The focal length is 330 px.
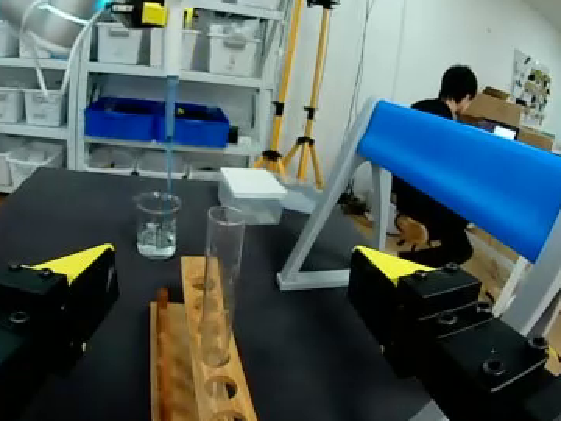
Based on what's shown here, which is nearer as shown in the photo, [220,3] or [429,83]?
[220,3]

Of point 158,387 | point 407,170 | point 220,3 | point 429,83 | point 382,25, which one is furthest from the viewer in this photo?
point 429,83

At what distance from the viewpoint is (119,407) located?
0.23 m

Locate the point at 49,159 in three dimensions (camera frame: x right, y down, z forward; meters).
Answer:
(-1.418, -0.247, 1.654)

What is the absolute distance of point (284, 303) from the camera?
0.43 m

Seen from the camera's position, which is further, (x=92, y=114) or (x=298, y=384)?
(x=92, y=114)

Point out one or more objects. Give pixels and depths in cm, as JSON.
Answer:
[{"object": "tube", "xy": [225, 293], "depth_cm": 19.9}]

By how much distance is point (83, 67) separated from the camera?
145.6cm

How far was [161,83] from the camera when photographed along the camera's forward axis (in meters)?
2.09

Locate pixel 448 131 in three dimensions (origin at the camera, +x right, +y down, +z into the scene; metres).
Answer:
(0.150, -0.061, 0.259)

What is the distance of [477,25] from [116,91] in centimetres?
362.1

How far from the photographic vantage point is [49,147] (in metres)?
1.78

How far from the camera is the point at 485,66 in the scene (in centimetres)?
293.6

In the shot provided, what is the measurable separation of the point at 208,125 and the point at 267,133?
1.931 feet

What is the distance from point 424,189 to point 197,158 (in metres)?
2.12

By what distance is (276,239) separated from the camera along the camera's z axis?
0.58 m

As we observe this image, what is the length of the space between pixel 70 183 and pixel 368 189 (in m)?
2.71

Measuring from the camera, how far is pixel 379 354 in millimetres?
357
